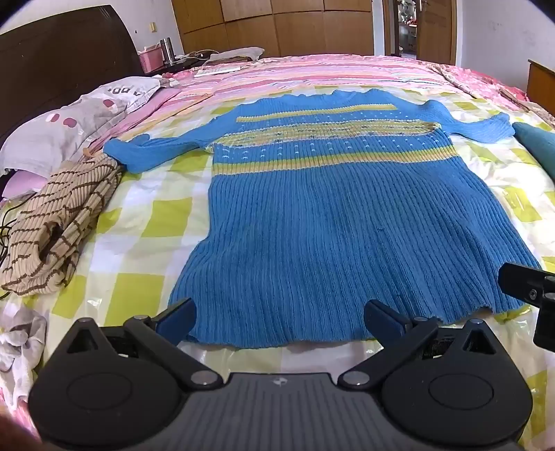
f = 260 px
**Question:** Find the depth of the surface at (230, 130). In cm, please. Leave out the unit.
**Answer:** 38.3

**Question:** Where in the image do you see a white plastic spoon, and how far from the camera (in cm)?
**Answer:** not visible

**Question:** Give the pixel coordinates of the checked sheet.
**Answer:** (149, 222)

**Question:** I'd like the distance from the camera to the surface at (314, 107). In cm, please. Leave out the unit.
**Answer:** 41.8

